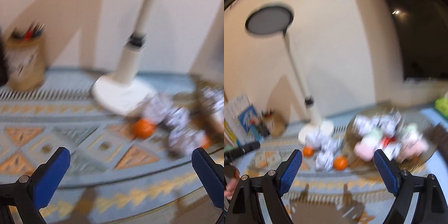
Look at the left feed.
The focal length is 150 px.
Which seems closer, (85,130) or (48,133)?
(48,133)

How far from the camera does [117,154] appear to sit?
237 mm

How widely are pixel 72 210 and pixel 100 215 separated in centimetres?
3.8

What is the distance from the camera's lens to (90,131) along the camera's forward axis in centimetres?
26.0

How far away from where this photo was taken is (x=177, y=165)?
0.237 metres

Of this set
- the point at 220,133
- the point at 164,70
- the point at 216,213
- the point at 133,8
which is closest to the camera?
the point at 216,213

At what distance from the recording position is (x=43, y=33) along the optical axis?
29.0cm

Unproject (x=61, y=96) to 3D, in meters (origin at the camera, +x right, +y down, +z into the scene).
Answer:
(-0.112, -0.034, 0.311)

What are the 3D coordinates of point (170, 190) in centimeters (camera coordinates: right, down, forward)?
(9.2, 13.0, 20.0)

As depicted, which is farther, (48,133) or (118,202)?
(48,133)

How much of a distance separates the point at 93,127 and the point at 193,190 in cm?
21.7

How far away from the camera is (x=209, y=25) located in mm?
339

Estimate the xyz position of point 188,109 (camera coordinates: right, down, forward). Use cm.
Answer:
(21.6, -0.6, 37.4)

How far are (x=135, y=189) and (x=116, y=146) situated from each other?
81mm

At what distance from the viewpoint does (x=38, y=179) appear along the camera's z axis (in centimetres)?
7.0

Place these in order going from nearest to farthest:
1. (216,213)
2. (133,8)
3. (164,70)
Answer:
1. (216,213)
2. (133,8)
3. (164,70)

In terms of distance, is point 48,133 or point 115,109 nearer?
point 48,133

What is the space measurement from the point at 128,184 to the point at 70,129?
136 millimetres

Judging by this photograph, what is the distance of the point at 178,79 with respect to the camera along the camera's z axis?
0.468 m

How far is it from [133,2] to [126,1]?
1.8 centimetres

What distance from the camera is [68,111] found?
0.933 feet

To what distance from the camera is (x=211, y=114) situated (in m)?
0.264

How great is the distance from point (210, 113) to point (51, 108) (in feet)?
1.107
